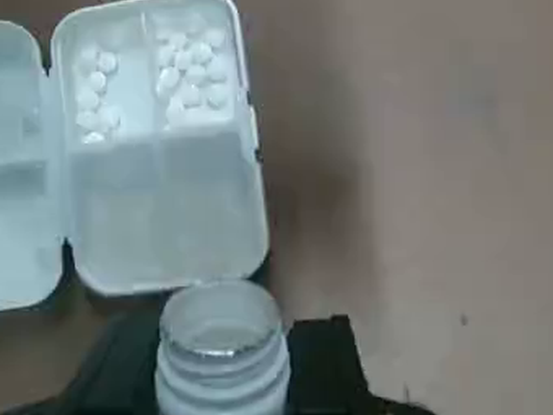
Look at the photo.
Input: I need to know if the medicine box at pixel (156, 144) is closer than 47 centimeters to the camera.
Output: yes
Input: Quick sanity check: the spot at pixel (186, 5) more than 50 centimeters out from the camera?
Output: no
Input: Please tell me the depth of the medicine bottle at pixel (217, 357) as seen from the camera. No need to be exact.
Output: 12 centimeters
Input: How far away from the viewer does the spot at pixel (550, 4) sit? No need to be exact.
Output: 25 centimeters
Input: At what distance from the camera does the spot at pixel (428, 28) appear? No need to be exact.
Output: 25 centimeters
